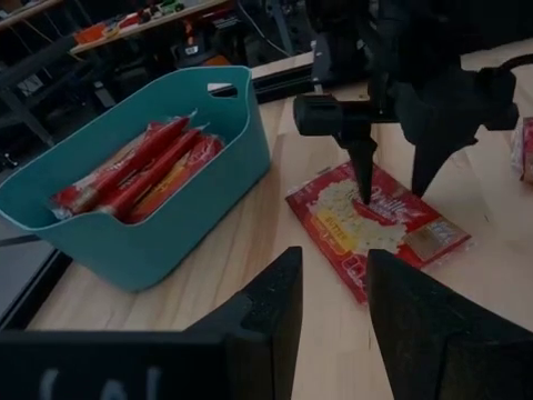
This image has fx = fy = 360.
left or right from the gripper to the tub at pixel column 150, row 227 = left
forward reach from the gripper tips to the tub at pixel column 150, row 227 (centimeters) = 20.8
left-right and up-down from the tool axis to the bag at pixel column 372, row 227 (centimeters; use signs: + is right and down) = (4.9, 7.9)
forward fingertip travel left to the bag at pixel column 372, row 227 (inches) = 8.3
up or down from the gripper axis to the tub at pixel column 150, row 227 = down
